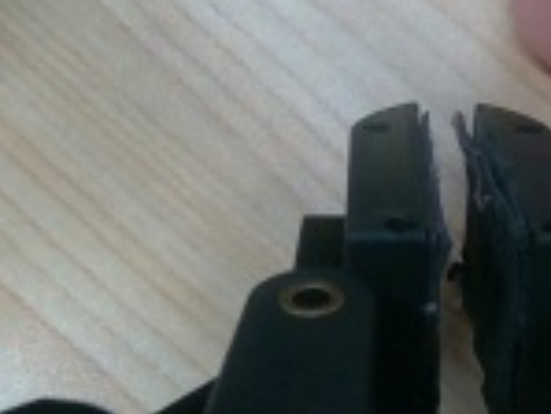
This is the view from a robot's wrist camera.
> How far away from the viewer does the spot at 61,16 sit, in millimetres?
135 millimetres
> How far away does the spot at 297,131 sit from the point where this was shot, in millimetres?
124 millimetres
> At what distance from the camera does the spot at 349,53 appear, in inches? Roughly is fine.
5 inches
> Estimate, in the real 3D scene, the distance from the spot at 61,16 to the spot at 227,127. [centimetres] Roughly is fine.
4 centimetres
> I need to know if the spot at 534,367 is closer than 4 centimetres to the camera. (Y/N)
N
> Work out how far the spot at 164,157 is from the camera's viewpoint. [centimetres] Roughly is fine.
12 centimetres
